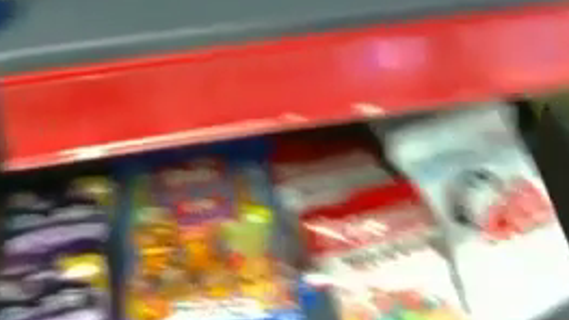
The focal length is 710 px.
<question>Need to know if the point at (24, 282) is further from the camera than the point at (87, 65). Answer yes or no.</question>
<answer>yes</answer>
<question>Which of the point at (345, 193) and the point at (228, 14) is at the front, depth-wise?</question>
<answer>the point at (228, 14)</answer>
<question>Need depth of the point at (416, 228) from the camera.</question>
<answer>~705 mm</answer>
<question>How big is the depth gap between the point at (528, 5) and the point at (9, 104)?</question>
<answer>~54 mm</answer>
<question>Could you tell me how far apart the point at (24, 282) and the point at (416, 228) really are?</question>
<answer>~380 mm</answer>
